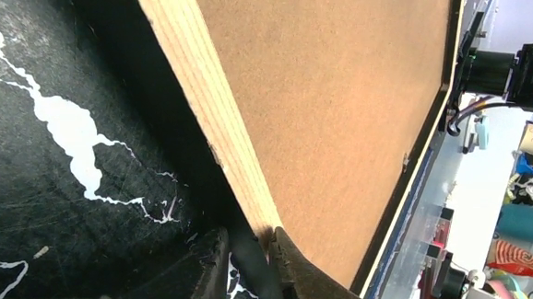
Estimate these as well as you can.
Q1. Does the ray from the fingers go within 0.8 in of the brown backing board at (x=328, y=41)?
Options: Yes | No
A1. No

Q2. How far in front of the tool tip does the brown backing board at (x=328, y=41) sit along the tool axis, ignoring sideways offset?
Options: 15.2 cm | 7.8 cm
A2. 7.8 cm

